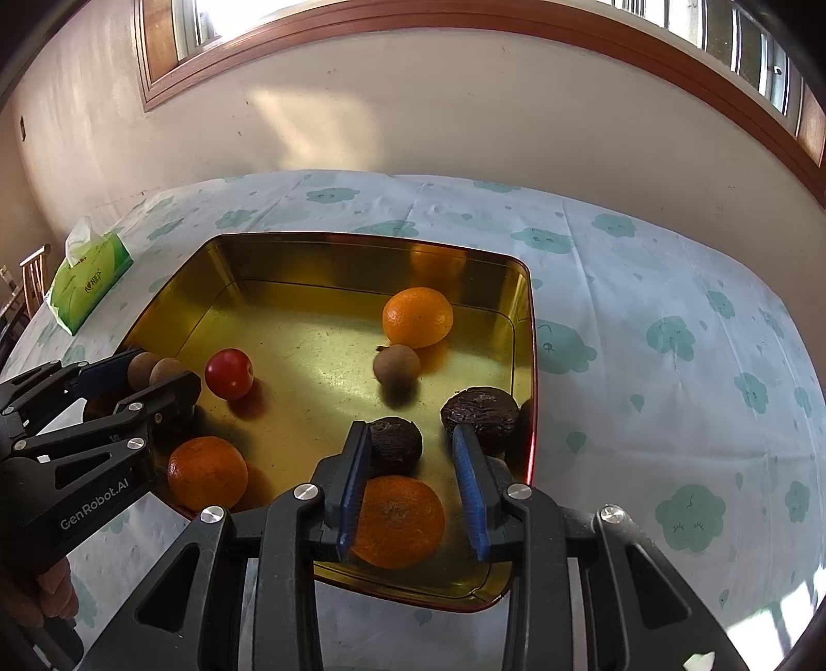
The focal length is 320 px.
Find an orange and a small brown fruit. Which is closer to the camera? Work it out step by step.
Orange: at (398, 522), depth ≈ 10.6 cm
Small brown fruit: at (396, 364), depth ≈ 16.5 cm
Compare the depths: 10.6 < 16.5
Closer to the camera: orange
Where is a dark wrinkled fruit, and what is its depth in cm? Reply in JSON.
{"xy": [395, 447], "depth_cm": 13.0}
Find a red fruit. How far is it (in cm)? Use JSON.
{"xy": [228, 373], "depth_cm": 15.7}
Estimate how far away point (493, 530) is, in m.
0.067
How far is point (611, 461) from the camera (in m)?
0.143
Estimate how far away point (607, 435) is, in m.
0.152
